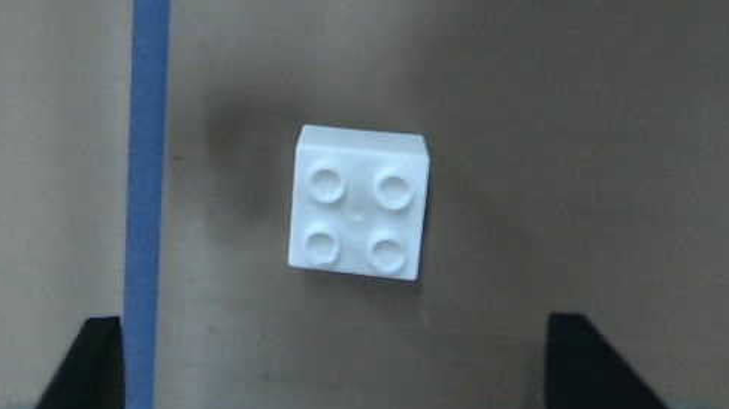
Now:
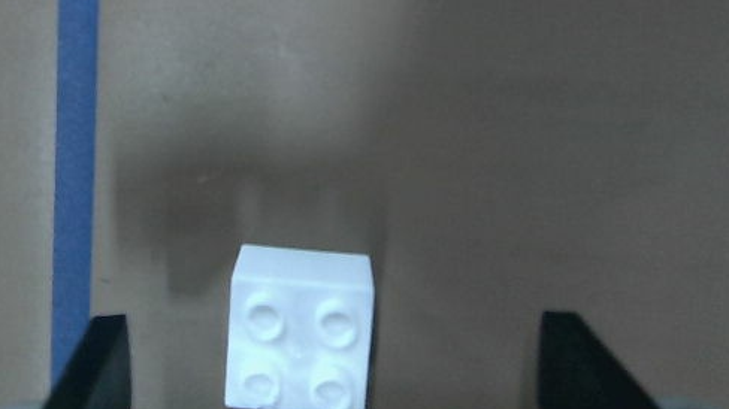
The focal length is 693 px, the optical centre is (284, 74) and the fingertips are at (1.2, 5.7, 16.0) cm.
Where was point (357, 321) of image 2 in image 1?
[413, 186]
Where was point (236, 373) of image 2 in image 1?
[299, 233]
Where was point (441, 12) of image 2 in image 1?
out of view
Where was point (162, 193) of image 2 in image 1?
[229, 76]
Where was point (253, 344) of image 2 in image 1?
[315, 205]
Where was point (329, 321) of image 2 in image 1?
[387, 184]
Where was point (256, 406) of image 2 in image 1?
[316, 265]
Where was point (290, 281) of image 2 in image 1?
[351, 150]
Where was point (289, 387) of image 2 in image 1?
[347, 247]
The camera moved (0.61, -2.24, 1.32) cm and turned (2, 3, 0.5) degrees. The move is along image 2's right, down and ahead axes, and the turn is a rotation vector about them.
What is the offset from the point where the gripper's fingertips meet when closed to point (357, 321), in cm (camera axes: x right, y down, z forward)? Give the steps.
In image 1: (413, 186)
Lens distortion: small
Corrected for the turn = (413, 186) rotated by (-2, -3, -0.5) degrees = (378, 209)
Parallax in y = 209 - 321 = -112 px
Pixels from centre = 209 - 74 = 135 px
Depth = (focal length * move down - pixels from centre * move ahead) / parallax = (693 * (-2.24) - 135 * 1.32) / (-112) = (-1552.32 - 178.2) / (-112) = -1730.52 / (-112) = 15.5 cm
Right of the camera = (x - centre x) * depth / focal length = (357 - 284) * 15.5 / 693 = 1.6 cm
Down from the camera = (y - centre y) * depth / focal length = (321 - 74) * 15.5 / 693 = 5.5 cm
Offset = (right, down, depth) - fingertips = (1.6, 5.5, 15.5) - (1.2, 5.7, 16.0) = (0.4, -0.2, -0.5) cm
Is that point where the fingertips would close? yes
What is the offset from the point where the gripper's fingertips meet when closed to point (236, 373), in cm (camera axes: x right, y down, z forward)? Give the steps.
In image 1: (299, 233)
Lens distortion: small
Corrected for the turn = (299, 233) rotated by (-2, -3, -0.5) degrees = (264, 259)
Parallax in y = 259 - 373 = -114 px
Pixels from centre = 259 - 74 = 185 px
Depth = (focal length * move down - pixels from centre * move ahead) / parallax = (693 * (-2.24) - 185 * 1.32) / (-114) = (-1552.32 - 244.2) / (-114) = -1796.52 / (-114) = 15.8 cm
Right of the camera = (x - centre x) * depth / focal length = (236 - 284) * 15.8 / 693 = -1.1 cm
Down from the camera = (y - centre y) * depth / focal length = (373 - 74) * 15.8 / 693 = 6.8 cm
Offset = (right, down, depth) - fingertips = (-1.1, 6.8, 15.8) - (1.2, 5.7, 16.0) = (-2.3, 1.1, -0.2) cm
Is that point where the fingertips would close? maybe
